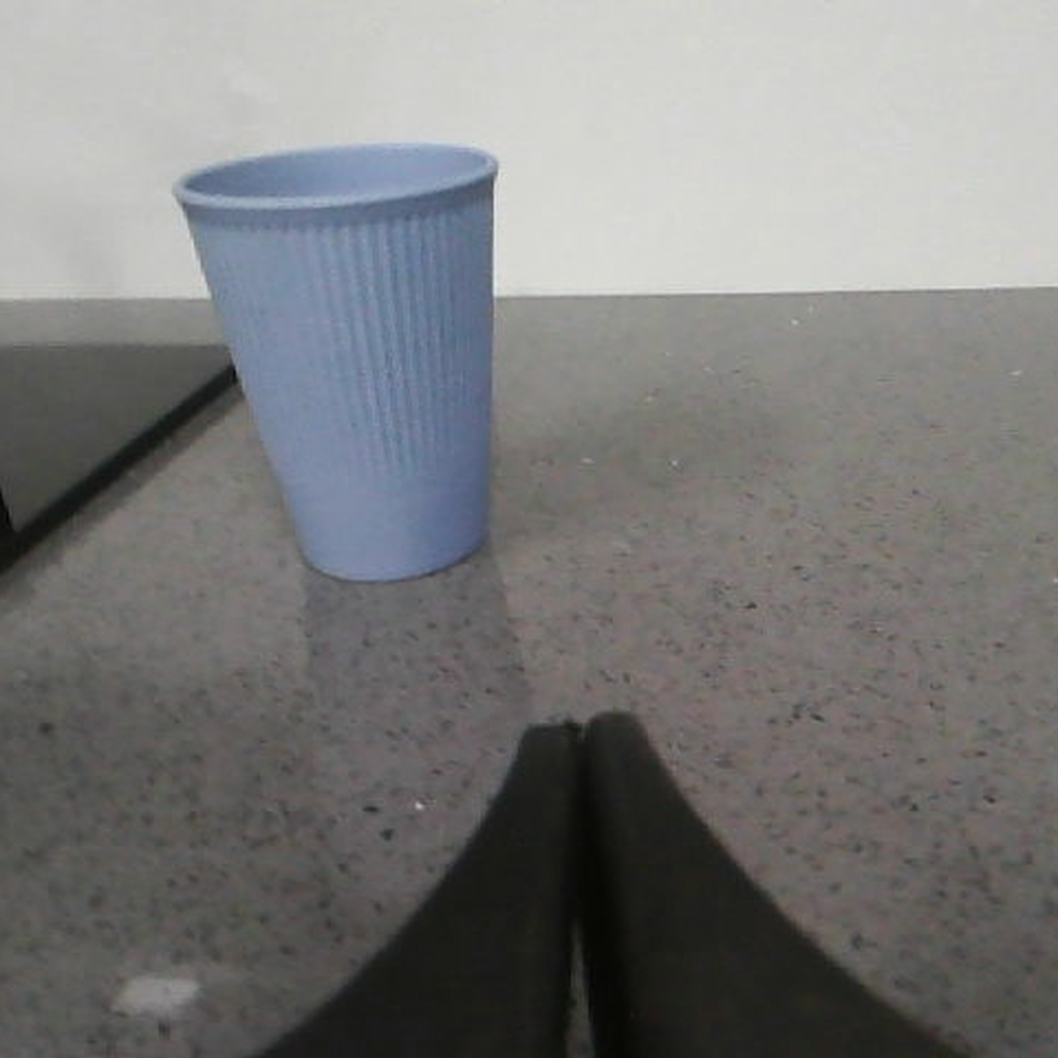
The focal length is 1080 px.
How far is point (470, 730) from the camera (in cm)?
24.3
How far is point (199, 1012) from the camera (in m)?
0.18
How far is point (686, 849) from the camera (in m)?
0.08
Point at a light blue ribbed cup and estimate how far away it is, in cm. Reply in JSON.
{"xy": [344, 254], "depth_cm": 25.2}
